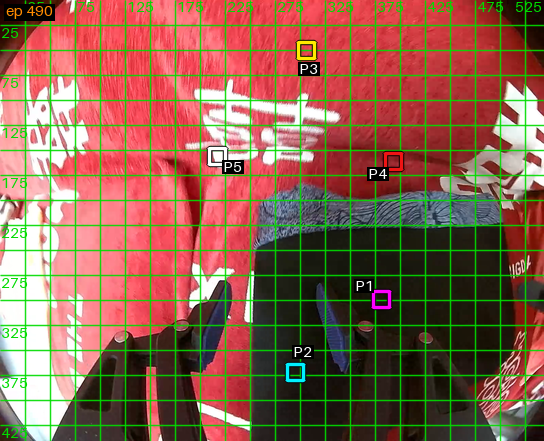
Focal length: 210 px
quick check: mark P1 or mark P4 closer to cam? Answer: mark P1
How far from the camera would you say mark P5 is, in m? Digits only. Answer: 0.279
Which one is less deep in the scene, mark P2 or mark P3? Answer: mark P2
